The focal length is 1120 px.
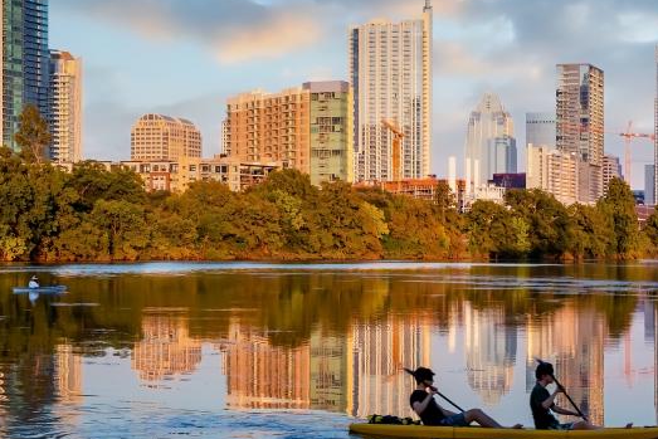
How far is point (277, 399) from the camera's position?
2708cm

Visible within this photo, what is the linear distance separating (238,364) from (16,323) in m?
15.3

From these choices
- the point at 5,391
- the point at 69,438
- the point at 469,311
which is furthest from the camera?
the point at 469,311

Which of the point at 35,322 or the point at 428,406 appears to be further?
the point at 35,322

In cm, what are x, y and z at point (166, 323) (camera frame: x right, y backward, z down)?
(-668, -4685, 430)

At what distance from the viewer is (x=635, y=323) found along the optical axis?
52.0 meters

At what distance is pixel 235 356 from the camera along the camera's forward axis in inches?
1394

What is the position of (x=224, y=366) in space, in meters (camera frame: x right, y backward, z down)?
(-3.01, -32.81, 4.25)

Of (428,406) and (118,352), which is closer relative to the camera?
(428,406)

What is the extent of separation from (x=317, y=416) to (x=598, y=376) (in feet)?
38.1

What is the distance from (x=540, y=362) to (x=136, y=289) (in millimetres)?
50998

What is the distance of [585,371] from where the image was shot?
34091mm

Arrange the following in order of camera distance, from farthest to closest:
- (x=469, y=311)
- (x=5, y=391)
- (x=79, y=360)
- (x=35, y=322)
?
1. (x=469, y=311)
2. (x=35, y=322)
3. (x=79, y=360)
4. (x=5, y=391)

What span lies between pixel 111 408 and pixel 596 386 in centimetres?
1348

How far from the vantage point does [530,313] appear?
2227 inches

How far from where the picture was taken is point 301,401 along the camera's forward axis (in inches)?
1057

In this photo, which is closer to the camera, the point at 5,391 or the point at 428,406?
the point at 428,406

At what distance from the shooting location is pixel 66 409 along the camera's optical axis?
24995 mm

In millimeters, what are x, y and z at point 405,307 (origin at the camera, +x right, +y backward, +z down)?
(4068, -59396, 4648)

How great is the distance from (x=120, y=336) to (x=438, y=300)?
2907 centimetres

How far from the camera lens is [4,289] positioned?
67734mm

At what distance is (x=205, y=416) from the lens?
80.1 feet

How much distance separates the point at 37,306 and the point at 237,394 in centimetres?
2945
